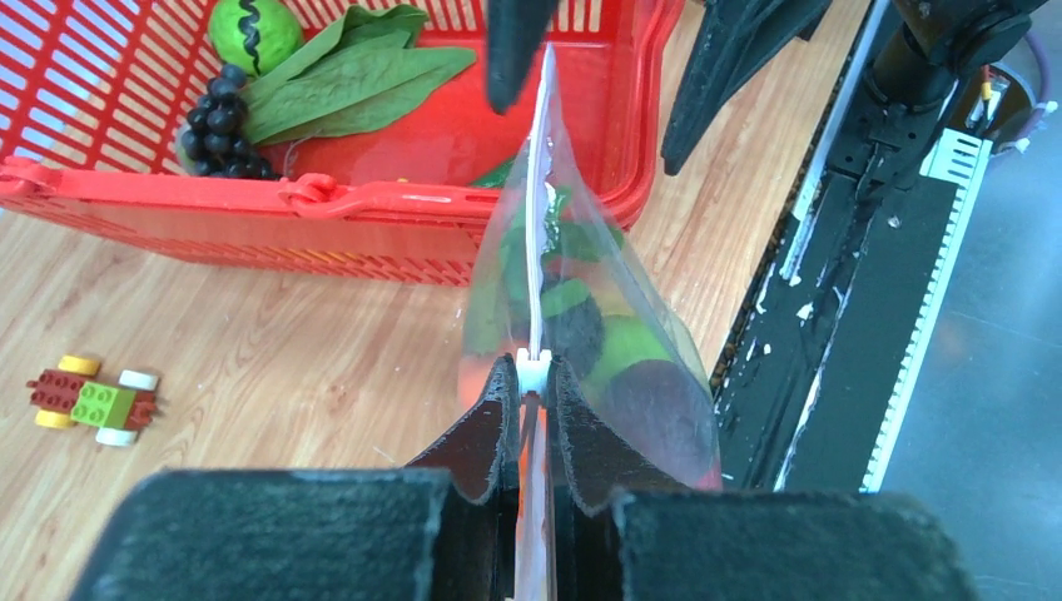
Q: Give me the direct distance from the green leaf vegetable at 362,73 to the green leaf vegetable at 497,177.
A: 6.4 inches
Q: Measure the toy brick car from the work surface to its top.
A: 2.0 inches
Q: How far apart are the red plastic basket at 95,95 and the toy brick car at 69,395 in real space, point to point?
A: 9.8 inches
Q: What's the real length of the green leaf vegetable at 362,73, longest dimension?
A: 7.0 inches
